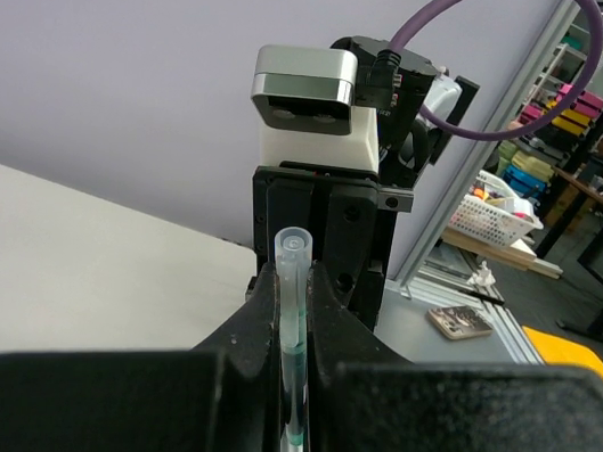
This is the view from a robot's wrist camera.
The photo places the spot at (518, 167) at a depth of 484.8 centimeters.
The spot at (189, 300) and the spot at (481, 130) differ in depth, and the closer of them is the spot at (189, 300).
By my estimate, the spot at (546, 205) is 438.9 centimeters from the camera.
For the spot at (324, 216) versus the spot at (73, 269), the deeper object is the spot at (73, 269).
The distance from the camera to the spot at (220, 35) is 71.3 centimeters.
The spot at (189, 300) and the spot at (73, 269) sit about 16.1 centimeters from each other.
